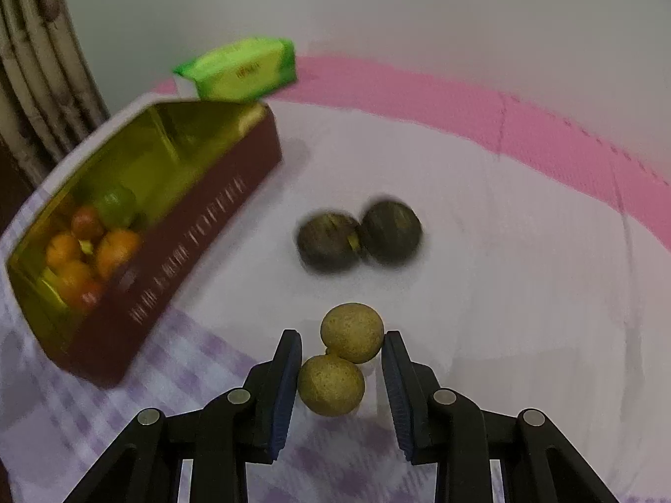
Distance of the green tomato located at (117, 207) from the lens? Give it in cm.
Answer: 20cm
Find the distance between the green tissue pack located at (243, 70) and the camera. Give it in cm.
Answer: 29cm
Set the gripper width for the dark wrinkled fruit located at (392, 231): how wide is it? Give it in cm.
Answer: 4cm
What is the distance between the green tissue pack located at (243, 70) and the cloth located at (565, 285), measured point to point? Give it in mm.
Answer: 369mm
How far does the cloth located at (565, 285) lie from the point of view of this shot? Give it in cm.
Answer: 17cm
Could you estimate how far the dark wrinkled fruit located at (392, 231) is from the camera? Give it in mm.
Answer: 167mm
